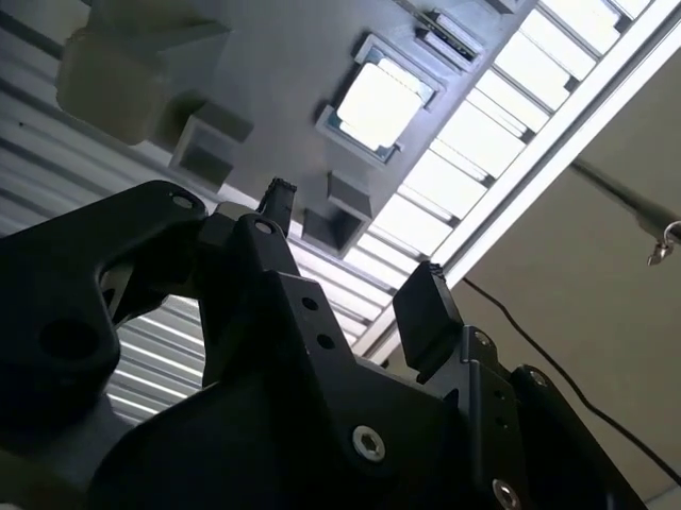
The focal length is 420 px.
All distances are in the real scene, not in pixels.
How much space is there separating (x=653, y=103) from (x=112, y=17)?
1266 millimetres

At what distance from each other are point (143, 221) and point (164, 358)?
0.351 metres

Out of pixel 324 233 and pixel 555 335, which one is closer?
pixel 324 233

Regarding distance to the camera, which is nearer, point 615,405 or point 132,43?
point 132,43

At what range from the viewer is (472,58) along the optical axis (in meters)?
0.236

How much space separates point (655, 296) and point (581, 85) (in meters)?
1.425

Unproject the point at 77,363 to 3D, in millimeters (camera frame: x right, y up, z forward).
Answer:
(-36, -15, 56)

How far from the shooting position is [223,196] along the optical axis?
0.311 metres

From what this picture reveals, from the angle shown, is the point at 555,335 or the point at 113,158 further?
the point at 555,335

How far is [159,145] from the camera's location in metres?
0.287

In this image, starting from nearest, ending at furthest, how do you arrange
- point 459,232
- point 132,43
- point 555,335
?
point 132,43 < point 459,232 < point 555,335

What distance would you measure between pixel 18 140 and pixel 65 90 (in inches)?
8.03

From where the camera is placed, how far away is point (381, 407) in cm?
7.0

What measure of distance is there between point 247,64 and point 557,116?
208mm

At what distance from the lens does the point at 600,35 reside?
0.851 feet

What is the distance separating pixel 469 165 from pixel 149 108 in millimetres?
227

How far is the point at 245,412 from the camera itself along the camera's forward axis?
6.8 centimetres

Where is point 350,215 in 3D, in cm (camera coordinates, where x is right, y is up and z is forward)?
(0.8, 2.8, 30.0)

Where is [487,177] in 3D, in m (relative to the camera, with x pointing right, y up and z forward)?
(0.109, 0.056, 0.308)

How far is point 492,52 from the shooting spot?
25.5cm

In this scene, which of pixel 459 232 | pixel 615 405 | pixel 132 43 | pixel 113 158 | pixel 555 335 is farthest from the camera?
pixel 615 405

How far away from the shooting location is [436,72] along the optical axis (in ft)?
0.856

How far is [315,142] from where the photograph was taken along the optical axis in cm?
28.5
